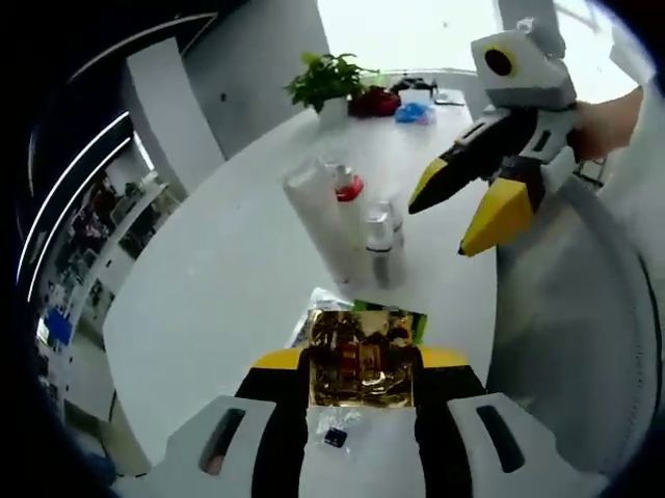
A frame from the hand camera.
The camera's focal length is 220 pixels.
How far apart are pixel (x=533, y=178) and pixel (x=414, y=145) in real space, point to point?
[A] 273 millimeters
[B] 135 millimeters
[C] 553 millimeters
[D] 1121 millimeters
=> C
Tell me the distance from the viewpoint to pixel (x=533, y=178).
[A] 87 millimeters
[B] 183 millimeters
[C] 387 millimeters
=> A
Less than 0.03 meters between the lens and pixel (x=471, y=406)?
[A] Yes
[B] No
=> B
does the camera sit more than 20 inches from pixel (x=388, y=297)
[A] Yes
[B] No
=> B
